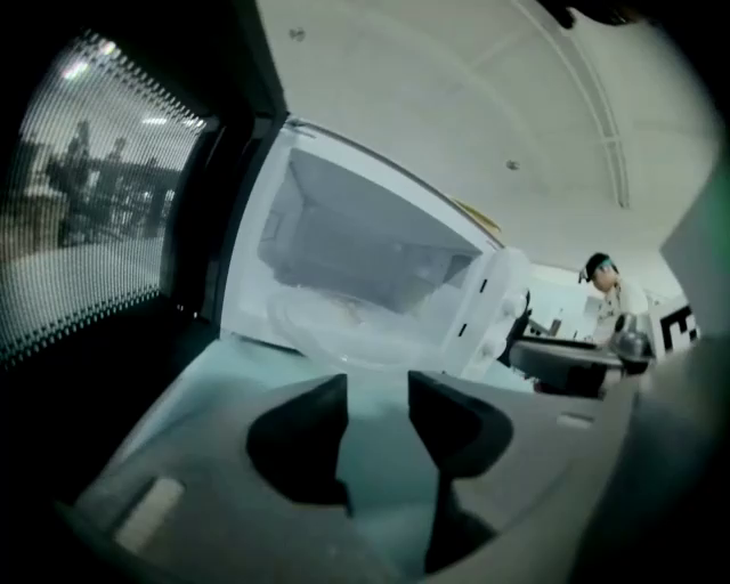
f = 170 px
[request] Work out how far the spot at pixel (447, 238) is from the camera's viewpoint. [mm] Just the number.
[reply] 255
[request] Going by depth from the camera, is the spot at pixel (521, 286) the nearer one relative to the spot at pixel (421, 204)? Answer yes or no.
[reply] no
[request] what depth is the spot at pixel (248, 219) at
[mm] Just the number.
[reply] 138
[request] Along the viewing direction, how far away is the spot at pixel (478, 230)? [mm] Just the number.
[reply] 227
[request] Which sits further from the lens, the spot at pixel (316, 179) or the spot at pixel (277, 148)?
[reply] spot at pixel (316, 179)
